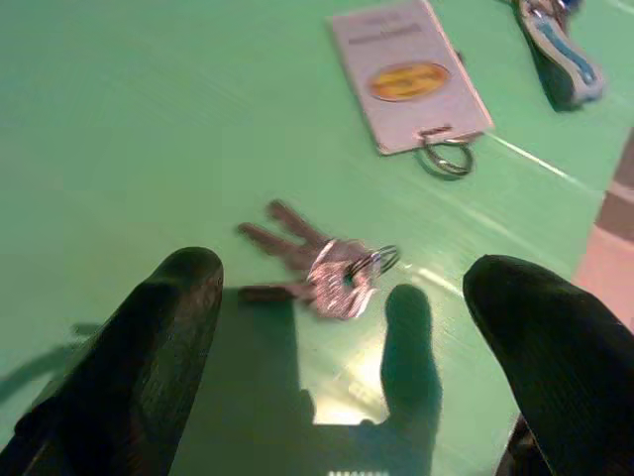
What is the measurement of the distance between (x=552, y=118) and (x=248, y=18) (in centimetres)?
13.3

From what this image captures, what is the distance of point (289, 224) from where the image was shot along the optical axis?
139mm

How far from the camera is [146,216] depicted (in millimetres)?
138

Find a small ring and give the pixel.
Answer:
(386, 259)

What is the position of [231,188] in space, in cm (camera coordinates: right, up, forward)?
(-3.2, 1.8, 14.2)

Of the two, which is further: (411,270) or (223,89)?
(223,89)

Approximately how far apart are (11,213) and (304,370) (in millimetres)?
113

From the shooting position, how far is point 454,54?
0.165 meters

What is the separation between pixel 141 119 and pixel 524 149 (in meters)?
0.147

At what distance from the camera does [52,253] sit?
0.433 feet

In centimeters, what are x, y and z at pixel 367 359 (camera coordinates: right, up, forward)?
(1.4, -3.8, 12.6)

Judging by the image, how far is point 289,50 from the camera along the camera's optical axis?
0.541ft

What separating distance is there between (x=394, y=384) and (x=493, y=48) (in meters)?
0.144

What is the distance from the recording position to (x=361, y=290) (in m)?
0.133

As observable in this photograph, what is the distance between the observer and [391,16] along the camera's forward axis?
0.172 meters

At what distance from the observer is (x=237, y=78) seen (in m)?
0.159

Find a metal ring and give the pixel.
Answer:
[470, 158]

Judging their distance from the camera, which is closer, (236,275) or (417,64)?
(236,275)

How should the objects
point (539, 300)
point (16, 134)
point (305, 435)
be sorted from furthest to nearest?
point (16, 134) → point (305, 435) → point (539, 300)
